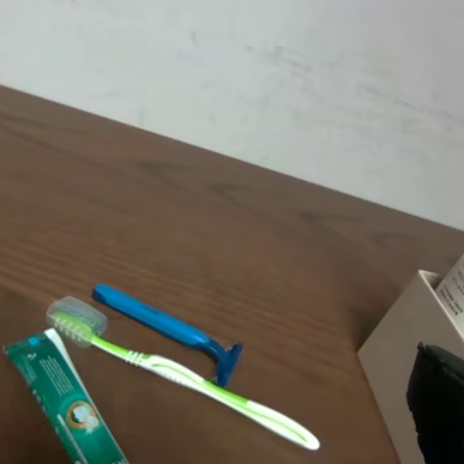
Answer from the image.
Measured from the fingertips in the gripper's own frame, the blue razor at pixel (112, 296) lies 50 mm to the left, 128 mm down and 197 mm forward.
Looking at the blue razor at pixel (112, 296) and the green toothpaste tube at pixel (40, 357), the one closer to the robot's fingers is the green toothpaste tube.
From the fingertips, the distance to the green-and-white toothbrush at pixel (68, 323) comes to 217 mm.
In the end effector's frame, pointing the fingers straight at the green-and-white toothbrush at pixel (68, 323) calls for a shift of 73 mm to the left and 123 mm down.
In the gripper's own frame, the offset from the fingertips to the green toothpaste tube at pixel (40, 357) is 84 mm to the left, 124 mm down and 134 mm forward.
